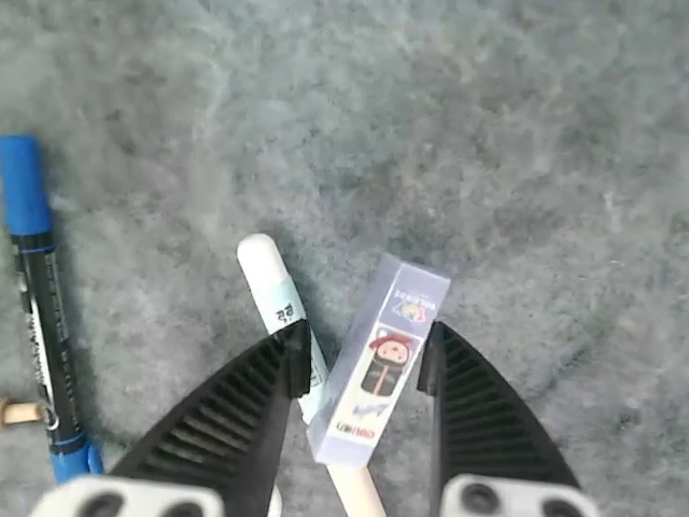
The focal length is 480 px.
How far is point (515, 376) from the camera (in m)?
0.155
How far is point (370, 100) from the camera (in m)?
0.129
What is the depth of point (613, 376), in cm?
15.4
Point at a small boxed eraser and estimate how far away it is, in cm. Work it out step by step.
Pixel: (389, 331)
Endpoints: (329, 463), (418, 265)
Apparent span = √((418 − 329)² + (463 − 265)²) = 217 px
Real span ≈ 6.4 cm
Distance from the camera = focal length × real span / apparent span = 480 × 6.4 / 217 = 14.2 cm
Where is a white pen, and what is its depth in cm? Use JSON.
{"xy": [271, 284], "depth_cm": 14.1}
